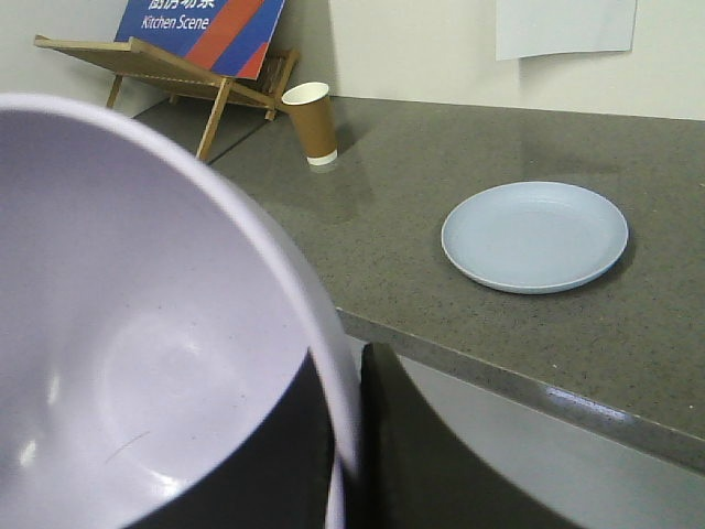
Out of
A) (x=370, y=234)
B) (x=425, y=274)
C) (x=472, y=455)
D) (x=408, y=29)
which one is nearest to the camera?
(x=472, y=455)

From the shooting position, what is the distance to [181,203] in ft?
0.45

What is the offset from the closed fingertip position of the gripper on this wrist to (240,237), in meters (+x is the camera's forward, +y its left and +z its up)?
(0.015, 0.028, 0.033)

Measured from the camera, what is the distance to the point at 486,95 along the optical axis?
107.5cm

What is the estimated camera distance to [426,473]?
0.229 ft

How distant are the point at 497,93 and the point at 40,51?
40.48 inches

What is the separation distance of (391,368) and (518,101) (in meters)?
1.04

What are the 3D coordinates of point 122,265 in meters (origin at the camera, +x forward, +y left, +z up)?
(0.155, 0.065, -0.005)

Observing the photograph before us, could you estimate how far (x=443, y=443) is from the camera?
78 millimetres

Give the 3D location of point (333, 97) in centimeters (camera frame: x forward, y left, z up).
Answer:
(130.1, 4.5, 36.0)

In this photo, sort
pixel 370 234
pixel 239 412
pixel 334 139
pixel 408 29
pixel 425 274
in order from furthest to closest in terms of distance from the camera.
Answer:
pixel 408 29 → pixel 334 139 → pixel 370 234 → pixel 425 274 → pixel 239 412

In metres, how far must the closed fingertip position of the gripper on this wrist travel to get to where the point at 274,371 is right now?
0.04

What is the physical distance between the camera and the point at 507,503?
6.3 cm

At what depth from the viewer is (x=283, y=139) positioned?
1.16 m

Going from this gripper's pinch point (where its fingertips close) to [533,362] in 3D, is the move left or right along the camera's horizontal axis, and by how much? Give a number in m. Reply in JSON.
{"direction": "right", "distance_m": 0.190}

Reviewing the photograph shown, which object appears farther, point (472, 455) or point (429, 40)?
point (429, 40)

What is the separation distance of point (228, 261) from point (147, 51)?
3.168 feet

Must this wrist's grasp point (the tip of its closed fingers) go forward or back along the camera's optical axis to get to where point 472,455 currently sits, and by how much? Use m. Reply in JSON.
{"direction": "back", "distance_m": 0.044}

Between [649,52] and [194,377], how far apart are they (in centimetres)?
94.2

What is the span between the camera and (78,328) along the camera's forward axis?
16.1cm

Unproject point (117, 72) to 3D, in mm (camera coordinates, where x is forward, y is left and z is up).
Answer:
(1311, 564, 422)

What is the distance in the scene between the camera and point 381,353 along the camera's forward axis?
10.9 cm

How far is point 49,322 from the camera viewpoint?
15.7 cm

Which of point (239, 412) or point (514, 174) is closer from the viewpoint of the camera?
point (239, 412)

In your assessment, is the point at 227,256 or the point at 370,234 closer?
the point at 227,256

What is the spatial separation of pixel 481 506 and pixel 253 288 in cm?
9.3

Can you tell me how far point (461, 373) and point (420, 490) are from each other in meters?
0.58
